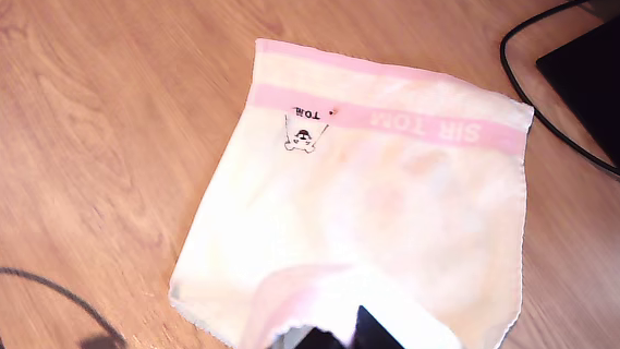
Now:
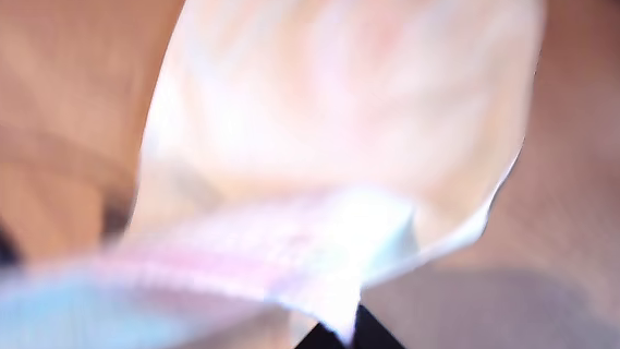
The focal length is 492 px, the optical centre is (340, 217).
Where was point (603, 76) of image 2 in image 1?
[586, 235]
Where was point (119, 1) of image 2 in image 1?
[157, 166]
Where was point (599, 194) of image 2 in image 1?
[594, 346]
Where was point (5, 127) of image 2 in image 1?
[41, 277]
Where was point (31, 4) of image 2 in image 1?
[77, 166]
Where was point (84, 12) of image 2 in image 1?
[125, 174]
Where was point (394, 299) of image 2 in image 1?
out of view
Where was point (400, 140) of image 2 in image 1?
[406, 291]
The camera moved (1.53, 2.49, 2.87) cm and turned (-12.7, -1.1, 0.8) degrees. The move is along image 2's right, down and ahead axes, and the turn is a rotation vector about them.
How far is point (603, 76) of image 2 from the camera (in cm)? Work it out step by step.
Same point in image 1: (586, 235)
Lens distortion: small
Corrected for the turn = (586, 235) rotated by (12.7, 1.1, -0.8) degrees = (602, 121)
Parallax in y = 121 - 76 = 45 px
Pixels from centre = 121 - 217 = -96 px
Depth = (focal length · move down - pixels from centre · move ahead) / parallax = (492 · 2.49 - (-96) · 2.87) / 45 = (1225.08 - (-275.52)) / 45 = 1500.6 / 45 = 33.3 cm
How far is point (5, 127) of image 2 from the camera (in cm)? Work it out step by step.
Same point in image 1: (41, 277)
Lens distortion: small
Corrected for the turn = (41, 277) rotated by (12.7, 1.1, -0.8) degrees = (55, 171)
Parallax in x = 55 - 5 = 50 px
Pixels from centre = 55 - 340 = -285 px
Depth = (focal length · move right - pixels from centre · move ahead) / parallax = (492 · 1.53 - (-285) · 2.87) / 50 = (752.76 - (-817.95)) / 50 = 1570.71 / 50 = 31.4 cm
